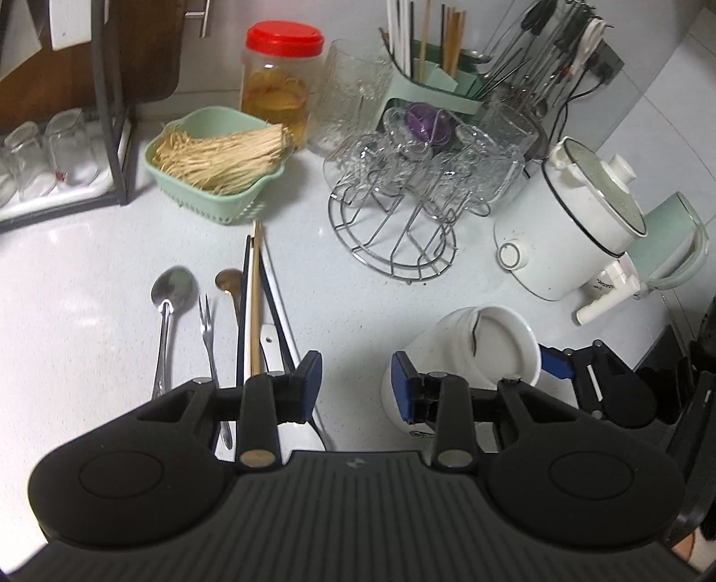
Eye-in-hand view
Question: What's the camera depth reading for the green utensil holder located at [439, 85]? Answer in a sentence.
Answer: The green utensil holder located at [439, 85] sits about 397 millimeters away.

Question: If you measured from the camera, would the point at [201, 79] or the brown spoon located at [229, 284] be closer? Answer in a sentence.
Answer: I'd say the brown spoon located at [229, 284].

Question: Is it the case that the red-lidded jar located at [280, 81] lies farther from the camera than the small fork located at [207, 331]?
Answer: Yes

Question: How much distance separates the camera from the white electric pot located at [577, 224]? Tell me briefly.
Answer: About 335 millimeters.

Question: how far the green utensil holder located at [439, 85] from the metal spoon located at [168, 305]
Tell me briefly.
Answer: Roughly 424 millimeters.

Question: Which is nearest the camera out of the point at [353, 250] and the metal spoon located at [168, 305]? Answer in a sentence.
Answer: The metal spoon located at [168, 305] is closest.

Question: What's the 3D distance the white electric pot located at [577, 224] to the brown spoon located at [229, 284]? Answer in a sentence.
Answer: They're about 390 millimeters apart.

